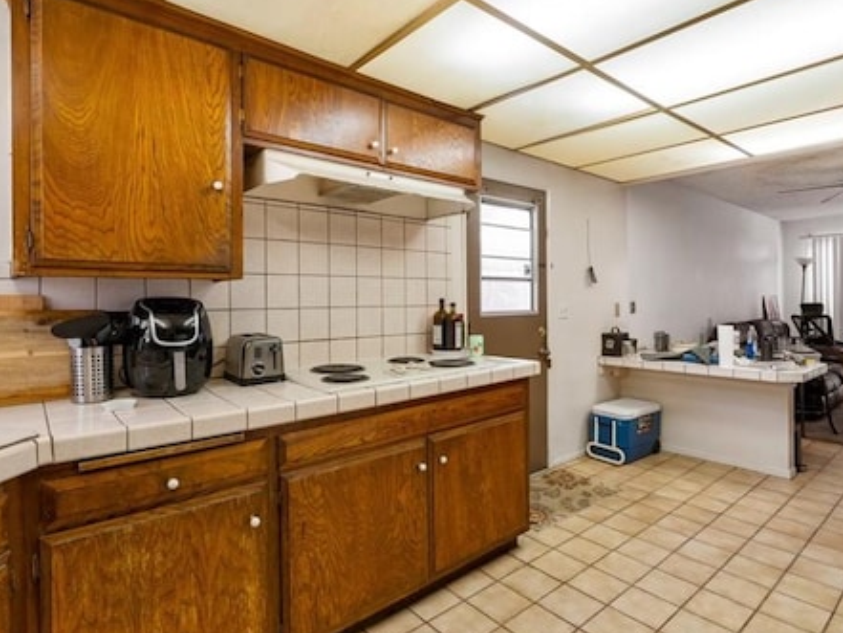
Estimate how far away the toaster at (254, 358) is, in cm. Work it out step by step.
Edge pixels: (223, 358), (284, 358)
True span: about 23.4 cm
Span in the image = 284 - 223 = 61 px
Focal length: about 480 px
Distance = focal length * true span / span in the image = 480 * 23.4 / 61 = 184.1 cm
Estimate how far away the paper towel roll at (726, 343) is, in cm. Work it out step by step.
Edge pixels: (727, 324), (727, 367)
True span: about 30.4 cm
Span in the image = 367 - 324 = 43 px
Distance = focal length * true span / span in the image = 480 * 30.4 / 43 = 339.3 cm
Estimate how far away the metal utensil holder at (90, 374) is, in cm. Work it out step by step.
Edge pixels: (90, 345), (90, 403)
True span: about 18.6 cm
Span in the image = 403 - 345 = 58 px
Distance = focal length * true span / span in the image = 480 * 18.6 / 58 = 153.9 cm
